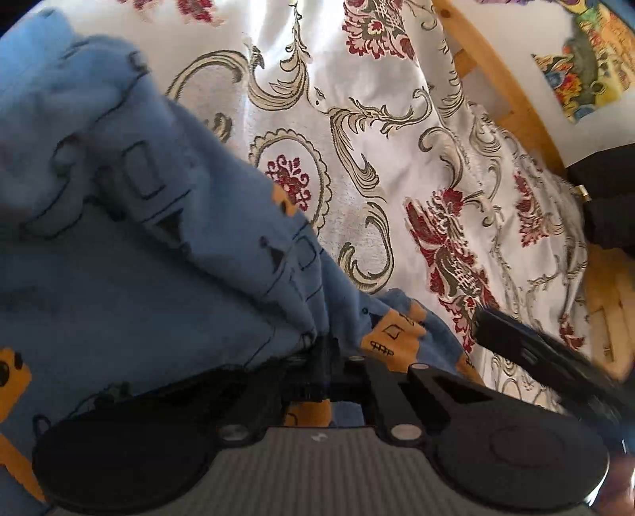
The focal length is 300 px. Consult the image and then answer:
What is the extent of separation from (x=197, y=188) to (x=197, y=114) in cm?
7.0

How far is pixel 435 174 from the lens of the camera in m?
0.30

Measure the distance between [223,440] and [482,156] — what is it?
44.0 cm

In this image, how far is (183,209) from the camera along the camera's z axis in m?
0.08

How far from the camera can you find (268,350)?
0.10 meters

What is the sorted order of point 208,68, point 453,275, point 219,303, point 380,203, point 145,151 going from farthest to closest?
point 453,275 > point 380,203 > point 208,68 > point 219,303 > point 145,151

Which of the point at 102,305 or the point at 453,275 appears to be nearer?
the point at 102,305

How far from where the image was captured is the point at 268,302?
10.5cm

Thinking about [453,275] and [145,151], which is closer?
[145,151]

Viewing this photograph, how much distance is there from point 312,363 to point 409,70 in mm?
304

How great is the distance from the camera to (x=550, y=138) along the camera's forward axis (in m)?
0.50

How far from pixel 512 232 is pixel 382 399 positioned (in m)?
0.44

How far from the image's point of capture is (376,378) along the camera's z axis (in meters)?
0.09

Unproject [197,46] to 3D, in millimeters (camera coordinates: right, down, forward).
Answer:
(-67, -124, 113)

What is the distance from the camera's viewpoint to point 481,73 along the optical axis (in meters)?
0.44

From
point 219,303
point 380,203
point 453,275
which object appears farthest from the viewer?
point 453,275

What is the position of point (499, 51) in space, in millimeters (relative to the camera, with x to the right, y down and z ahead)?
(403, -503, 422)

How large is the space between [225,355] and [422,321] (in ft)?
0.46

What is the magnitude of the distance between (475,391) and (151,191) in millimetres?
110

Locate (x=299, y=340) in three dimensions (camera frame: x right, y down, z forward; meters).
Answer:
(-0.008, 0.025, 0.112)

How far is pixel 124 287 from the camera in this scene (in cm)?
7.7

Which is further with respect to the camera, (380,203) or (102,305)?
(380,203)

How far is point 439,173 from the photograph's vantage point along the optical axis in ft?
0.98
